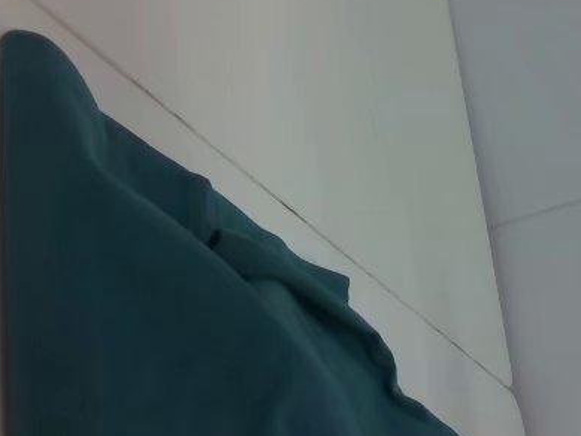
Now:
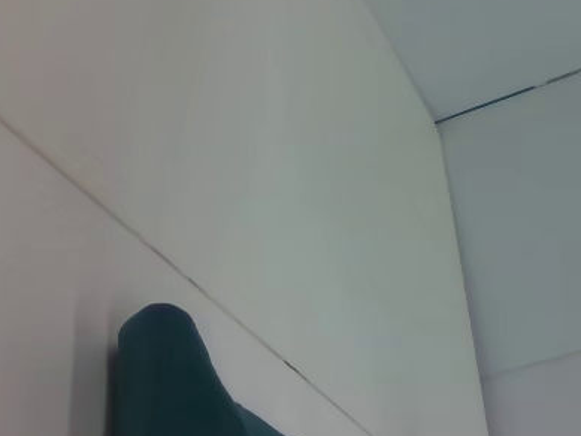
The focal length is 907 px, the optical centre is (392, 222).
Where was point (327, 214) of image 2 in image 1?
[325, 56]
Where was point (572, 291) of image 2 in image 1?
out of view
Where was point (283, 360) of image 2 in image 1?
[282, 204]
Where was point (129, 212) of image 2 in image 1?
[106, 45]
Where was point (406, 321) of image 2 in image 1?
[411, 169]
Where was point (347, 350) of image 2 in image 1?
[349, 195]
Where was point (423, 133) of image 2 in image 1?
out of view
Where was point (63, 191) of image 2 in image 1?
[31, 19]
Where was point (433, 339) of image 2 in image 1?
[439, 188]
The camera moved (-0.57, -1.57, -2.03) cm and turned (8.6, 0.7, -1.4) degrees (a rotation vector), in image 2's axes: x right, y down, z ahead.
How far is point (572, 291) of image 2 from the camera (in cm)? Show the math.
Match in image 1: out of view, so can't triangulate
Depth by eye ≈ 102.4 cm
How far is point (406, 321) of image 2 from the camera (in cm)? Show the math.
Match in image 1: (411, 169)
Lens distortion: small
Without the rotation = (411, 169) rotated by (-8.6, -0.7, 1.4) degrees = (400, 306)
Parallax in y = 306 - 321 = -15 px
Pixels from centre = 306 - 222 = 84 px
Depth = (focal length * move down - pixels from centre * move ahead) / parallax = (907 * (-1.57) - 84 * (-2.03)) / (-15) = (-1423.99 - (-170.52)) / (-15) = -1253.47 / (-15) = 83.6 cm
